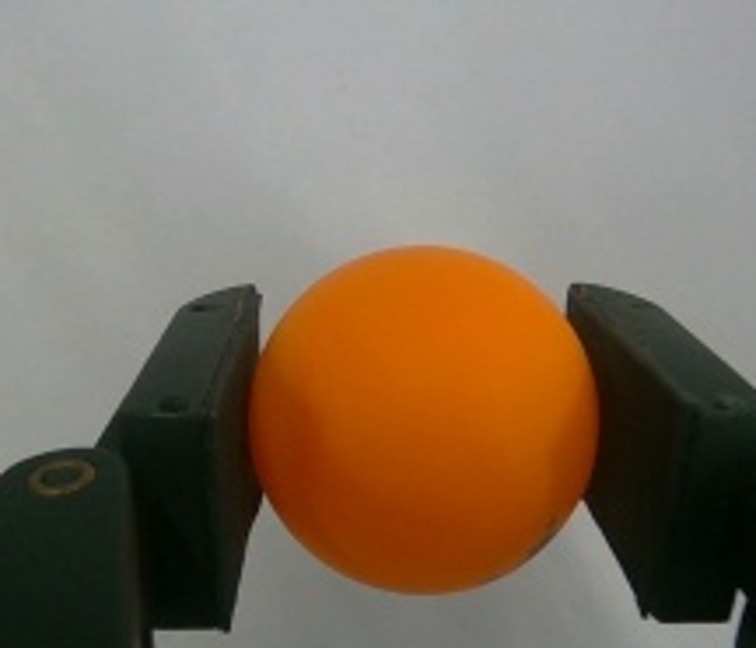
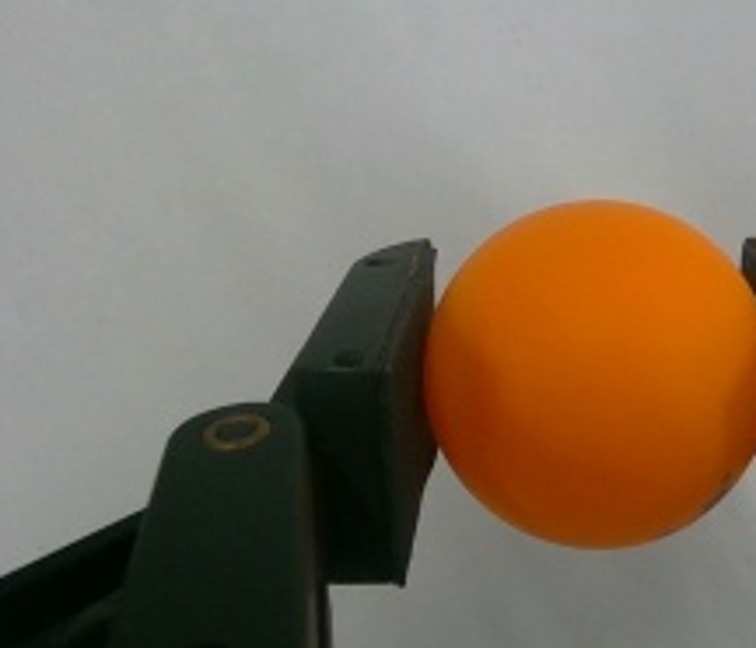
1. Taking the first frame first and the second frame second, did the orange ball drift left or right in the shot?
right
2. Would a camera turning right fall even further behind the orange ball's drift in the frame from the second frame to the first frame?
yes
